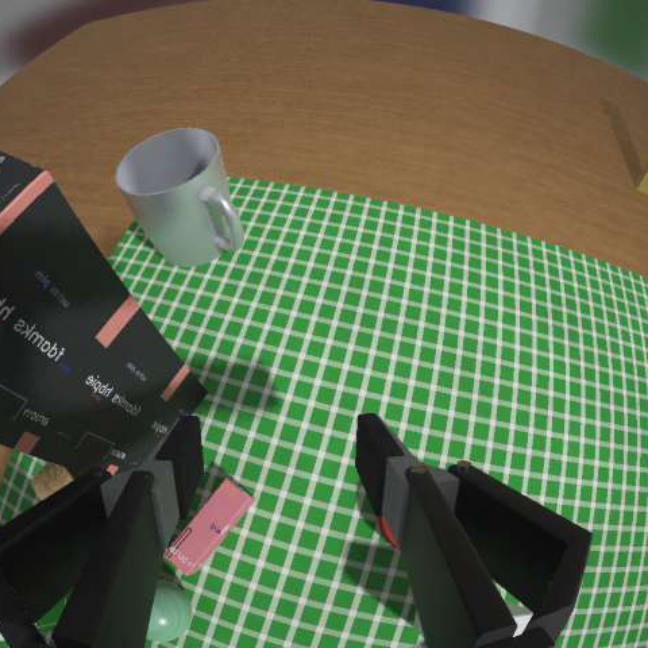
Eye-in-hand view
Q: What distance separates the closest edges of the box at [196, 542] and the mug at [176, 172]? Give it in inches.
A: 6
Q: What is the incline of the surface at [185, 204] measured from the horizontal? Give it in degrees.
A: 89
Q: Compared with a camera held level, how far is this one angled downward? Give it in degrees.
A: 61
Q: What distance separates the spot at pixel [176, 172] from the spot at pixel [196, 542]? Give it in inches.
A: 11
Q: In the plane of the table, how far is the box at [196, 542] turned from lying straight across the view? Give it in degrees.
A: 56
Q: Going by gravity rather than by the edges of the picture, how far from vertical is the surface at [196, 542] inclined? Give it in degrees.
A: 90
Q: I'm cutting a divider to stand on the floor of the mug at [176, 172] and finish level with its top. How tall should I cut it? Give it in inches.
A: 3
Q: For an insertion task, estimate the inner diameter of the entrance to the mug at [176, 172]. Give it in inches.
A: 3
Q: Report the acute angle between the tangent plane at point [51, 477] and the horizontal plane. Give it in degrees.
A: 0
